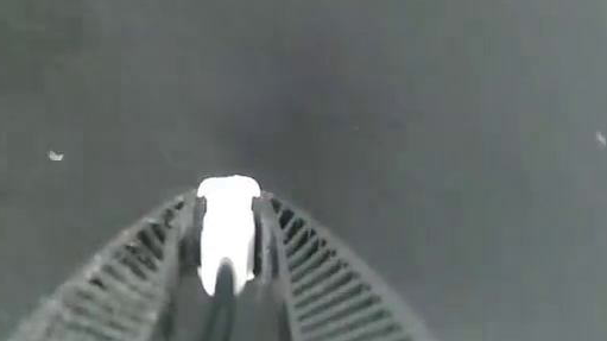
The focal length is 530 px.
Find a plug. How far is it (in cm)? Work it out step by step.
Position in the image: (228, 229)
Edge pixels: (201, 235), (254, 235)
Span in the image = 254 - 201 = 53 px
True span ≈ 1.2 cm
Depth = focal length · true span / span in the image = 530 · 1.2 / 53 = 12.0 cm
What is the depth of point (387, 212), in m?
0.23
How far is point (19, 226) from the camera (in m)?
0.17
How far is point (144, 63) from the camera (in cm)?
20.4
